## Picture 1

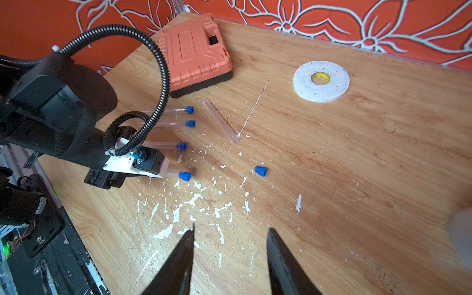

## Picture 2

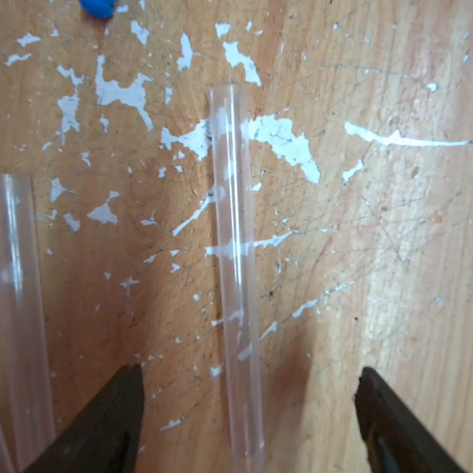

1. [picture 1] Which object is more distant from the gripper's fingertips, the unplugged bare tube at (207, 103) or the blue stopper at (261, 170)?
The unplugged bare tube
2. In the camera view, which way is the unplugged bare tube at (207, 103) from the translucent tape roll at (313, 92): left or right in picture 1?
Left
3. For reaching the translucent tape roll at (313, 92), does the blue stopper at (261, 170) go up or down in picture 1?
Up
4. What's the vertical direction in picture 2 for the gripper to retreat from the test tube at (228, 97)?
Down
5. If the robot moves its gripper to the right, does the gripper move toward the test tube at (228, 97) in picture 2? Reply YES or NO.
NO
